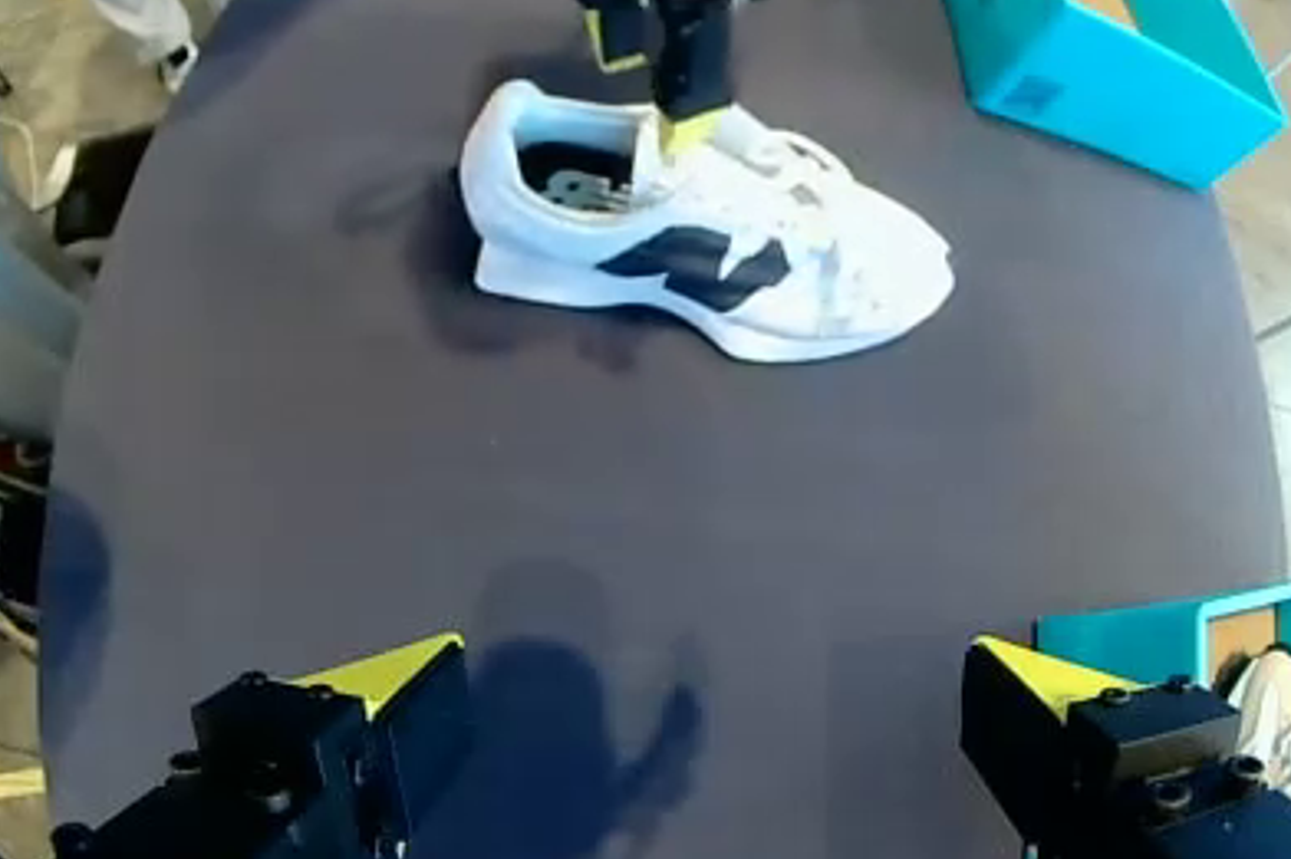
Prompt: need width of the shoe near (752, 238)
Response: About 11.6 centimeters

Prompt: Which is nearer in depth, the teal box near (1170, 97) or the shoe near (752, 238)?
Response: The shoe

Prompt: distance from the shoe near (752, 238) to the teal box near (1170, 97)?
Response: About 42.5 centimeters

